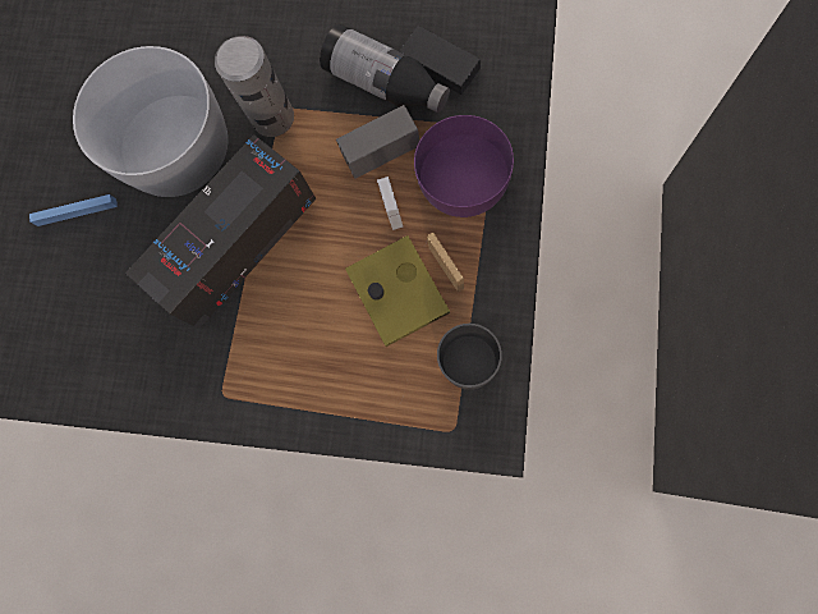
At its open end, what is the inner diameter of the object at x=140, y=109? 153 mm.
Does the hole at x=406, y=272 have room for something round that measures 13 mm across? Yes.
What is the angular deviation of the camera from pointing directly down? 14°.
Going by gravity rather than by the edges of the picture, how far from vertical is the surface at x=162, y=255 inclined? 90°.
